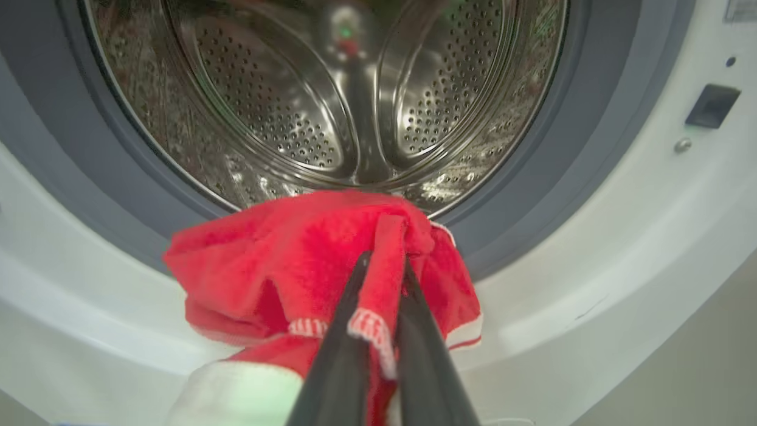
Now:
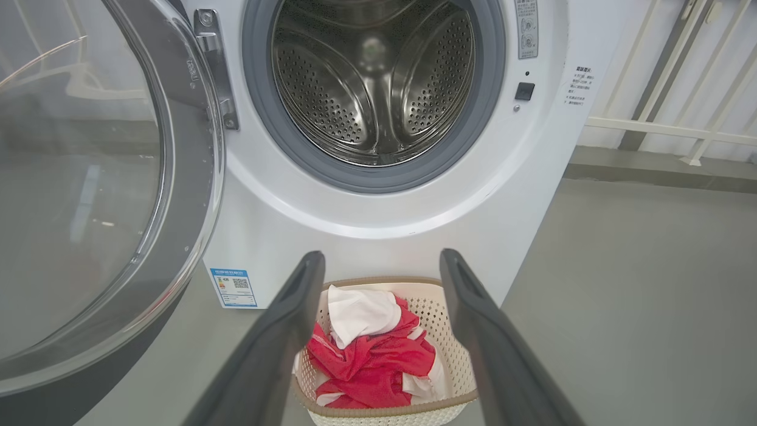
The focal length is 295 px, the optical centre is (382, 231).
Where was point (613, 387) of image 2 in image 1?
out of view
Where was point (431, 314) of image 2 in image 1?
out of view
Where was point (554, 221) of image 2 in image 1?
hidden
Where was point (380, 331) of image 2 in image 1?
out of view
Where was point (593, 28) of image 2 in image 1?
out of view
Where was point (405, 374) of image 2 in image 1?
out of view
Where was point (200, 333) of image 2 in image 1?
out of view
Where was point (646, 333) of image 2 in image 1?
out of view
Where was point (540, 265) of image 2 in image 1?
hidden
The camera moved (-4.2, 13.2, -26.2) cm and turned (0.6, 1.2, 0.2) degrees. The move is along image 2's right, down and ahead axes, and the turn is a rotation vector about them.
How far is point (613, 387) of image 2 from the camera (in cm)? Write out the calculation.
Match in image 1: out of view, so can't triangulate
Depth by eye ≈ 59.6 cm
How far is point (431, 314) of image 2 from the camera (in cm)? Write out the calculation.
Match in image 1: out of view, so can't triangulate
Depth by eye ≈ 60.2 cm
